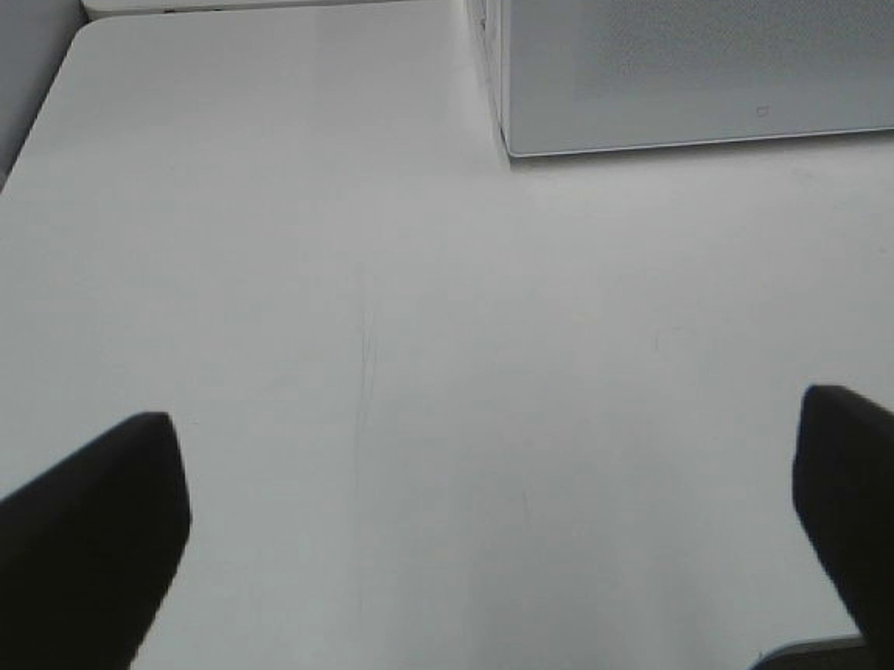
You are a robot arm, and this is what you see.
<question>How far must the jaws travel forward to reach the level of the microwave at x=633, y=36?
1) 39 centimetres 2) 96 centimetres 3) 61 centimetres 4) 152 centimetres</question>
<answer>1) 39 centimetres</answer>
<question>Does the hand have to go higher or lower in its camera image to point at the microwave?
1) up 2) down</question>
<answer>1) up</answer>
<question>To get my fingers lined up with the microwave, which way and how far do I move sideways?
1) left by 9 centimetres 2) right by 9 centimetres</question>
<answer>2) right by 9 centimetres</answer>
